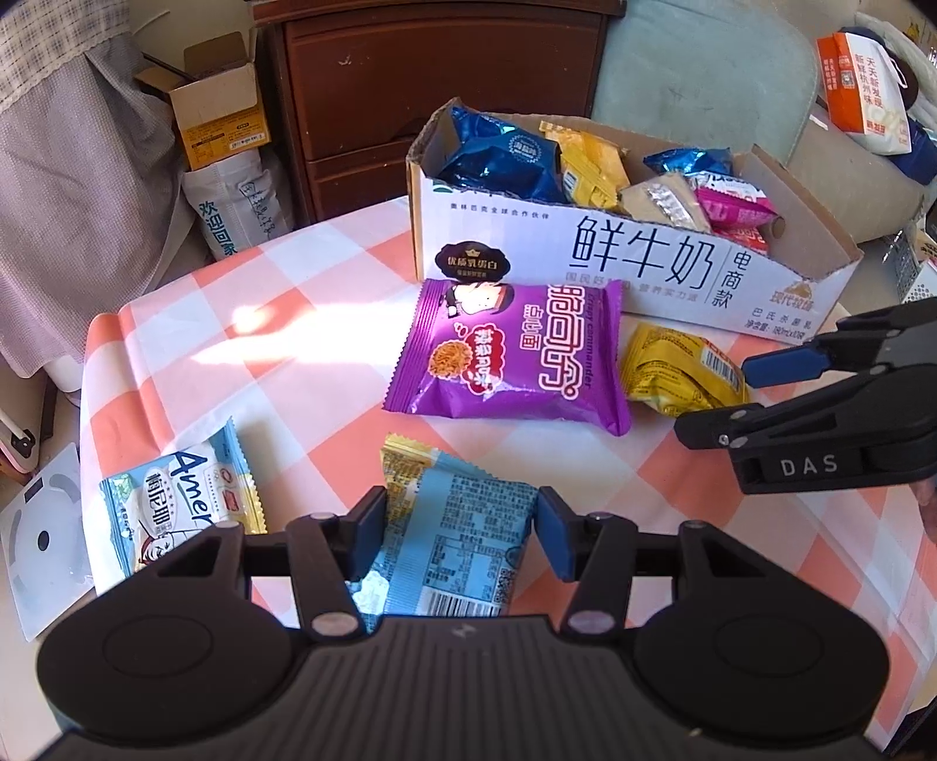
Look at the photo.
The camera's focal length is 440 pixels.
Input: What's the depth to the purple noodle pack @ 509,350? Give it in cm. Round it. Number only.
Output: 20
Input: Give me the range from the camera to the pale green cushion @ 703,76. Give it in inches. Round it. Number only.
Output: 14
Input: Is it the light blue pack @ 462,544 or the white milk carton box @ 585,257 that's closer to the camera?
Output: light blue pack
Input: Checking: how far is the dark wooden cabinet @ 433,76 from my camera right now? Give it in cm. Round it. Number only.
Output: 43
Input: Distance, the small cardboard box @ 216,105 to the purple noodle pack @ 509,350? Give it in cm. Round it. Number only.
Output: 54
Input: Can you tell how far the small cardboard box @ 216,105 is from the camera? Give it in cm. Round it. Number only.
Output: 41
